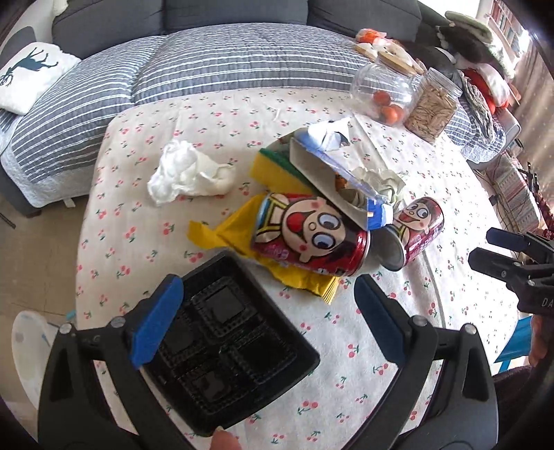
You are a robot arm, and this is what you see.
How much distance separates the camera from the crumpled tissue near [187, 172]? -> The camera sees the crumpled tissue near [187, 172] at a depth of 21.8 centimetres.
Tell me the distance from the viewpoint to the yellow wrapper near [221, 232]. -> In this image, the depth of the yellow wrapper near [221, 232] is roughly 18.4 centimetres.
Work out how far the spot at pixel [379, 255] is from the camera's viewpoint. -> Looking through the camera, the spot at pixel [379, 255] is about 20.7 centimetres away.
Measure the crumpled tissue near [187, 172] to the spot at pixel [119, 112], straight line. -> The segment joining the crumpled tissue near [187, 172] and the spot at pixel [119, 112] has a length of 28.2 centimetres.
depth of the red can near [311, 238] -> Seen from the camera, the red can near [311, 238] lies at a depth of 14.7 centimetres.
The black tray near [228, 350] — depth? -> The image puts the black tray near [228, 350] at a depth of 15.0 centimetres.
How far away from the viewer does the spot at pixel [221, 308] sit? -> The z-distance from the camera to the spot at pixel [221, 308] is 16.7 centimetres.
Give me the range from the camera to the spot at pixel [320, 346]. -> In camera coordinates, the spot at pixel [320, 346] has a depth of 16.0 centimetres.
